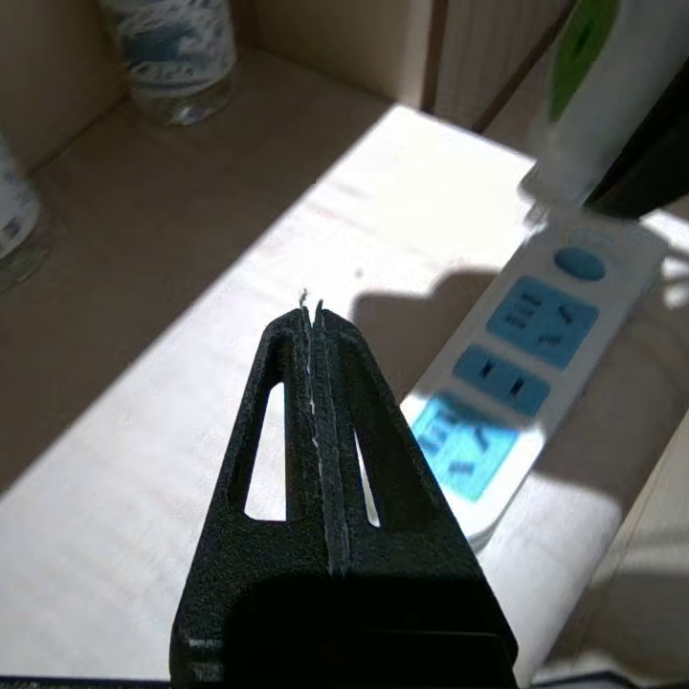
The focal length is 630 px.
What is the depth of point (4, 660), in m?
0.253
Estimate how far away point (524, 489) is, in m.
0.259
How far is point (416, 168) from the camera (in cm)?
36.3
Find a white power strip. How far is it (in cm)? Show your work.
Location: (490, 400)
Endpoints: (462, 323), (577, 397)
Apparent span = √((577 - 462)² + (397 - 323)²) = 137 px
Physical span ≈ 5.5 cm
Distance = focal length · physical span / apparent span = 630 · 5.5 / 137 = 25.3 cm
